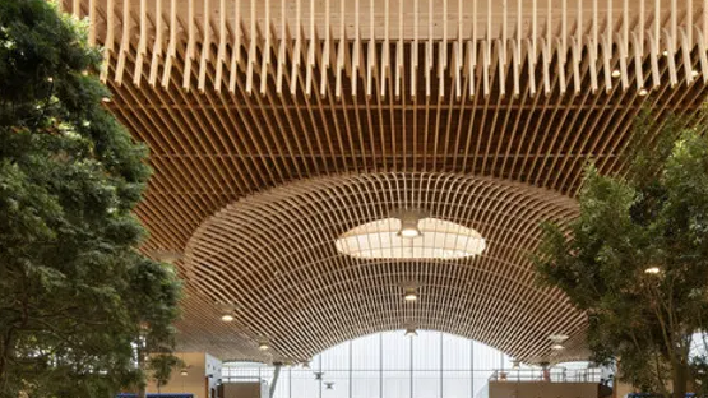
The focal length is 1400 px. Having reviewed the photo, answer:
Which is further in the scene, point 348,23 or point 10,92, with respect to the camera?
point 348,23

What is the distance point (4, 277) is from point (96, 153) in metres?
1.84

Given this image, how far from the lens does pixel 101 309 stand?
1149cm

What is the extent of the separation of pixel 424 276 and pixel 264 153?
2744 cm

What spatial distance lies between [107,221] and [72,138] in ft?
2.68

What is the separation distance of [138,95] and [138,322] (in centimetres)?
596

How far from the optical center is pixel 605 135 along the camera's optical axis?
70.1 feet

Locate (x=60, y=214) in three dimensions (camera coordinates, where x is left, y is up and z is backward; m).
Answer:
(2.22, -0.12, -10.75)

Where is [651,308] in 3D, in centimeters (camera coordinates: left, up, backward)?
(-425, -156, -1999)

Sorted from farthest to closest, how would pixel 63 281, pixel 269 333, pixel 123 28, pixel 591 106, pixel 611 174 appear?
pixel 269 333 → pixel 611 174 → pixel 591 106 → pixel 123 28 → pixel 63 281

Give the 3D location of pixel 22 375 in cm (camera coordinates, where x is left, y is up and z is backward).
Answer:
(295, -157, -1273)

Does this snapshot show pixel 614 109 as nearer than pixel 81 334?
No

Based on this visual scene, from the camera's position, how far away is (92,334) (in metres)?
11.9

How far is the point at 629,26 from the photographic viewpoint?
44.8ft

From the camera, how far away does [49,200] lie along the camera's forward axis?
10.6 meters

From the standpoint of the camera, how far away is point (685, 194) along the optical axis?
18942 millimetres

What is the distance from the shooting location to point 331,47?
572 inches

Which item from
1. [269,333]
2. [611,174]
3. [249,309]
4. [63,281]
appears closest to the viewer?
[63,281]

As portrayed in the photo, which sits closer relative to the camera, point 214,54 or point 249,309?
point 214,54

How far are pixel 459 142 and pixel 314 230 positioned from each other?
1180 cm

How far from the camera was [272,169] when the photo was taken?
24.5m

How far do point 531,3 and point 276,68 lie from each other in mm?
4113

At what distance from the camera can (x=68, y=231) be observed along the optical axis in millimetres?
10970
